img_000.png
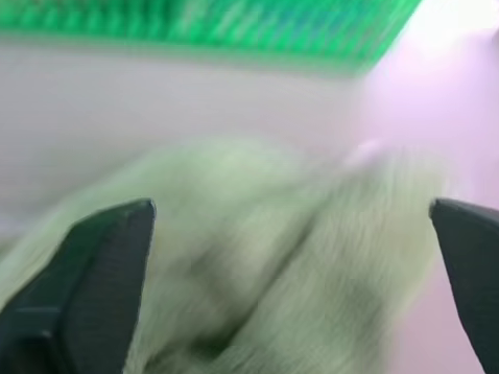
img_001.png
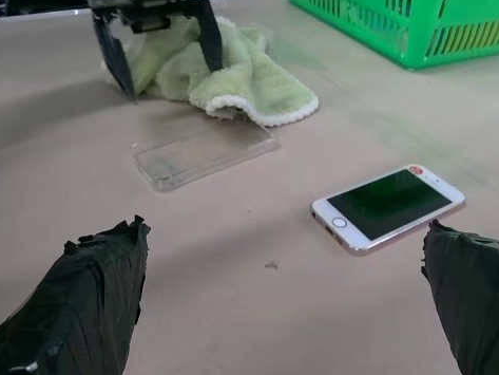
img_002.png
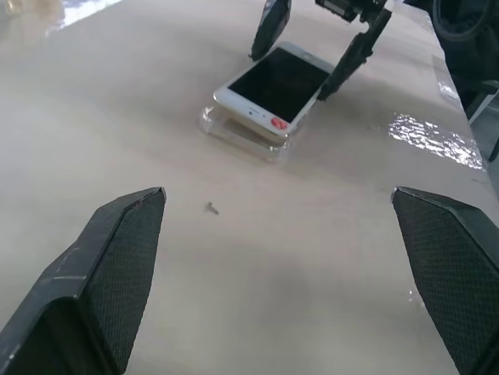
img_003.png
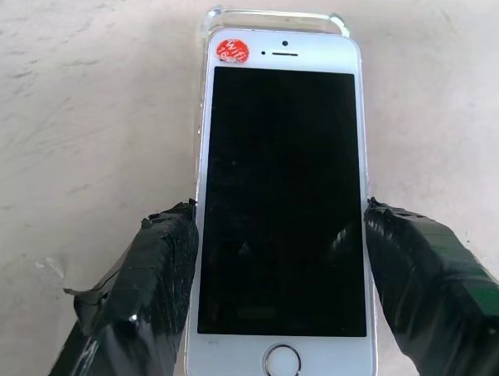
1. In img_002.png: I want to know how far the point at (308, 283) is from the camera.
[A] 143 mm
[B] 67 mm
A
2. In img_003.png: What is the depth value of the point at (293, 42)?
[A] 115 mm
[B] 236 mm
A
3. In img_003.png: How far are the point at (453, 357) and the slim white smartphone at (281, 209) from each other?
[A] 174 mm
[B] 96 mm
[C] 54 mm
C
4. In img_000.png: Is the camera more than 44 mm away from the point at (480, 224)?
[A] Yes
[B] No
A
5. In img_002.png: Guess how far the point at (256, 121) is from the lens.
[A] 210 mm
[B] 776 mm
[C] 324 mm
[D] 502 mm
A
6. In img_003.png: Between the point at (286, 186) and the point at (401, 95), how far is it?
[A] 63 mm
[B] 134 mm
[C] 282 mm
A
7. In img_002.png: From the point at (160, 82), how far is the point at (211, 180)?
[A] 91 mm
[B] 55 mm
A
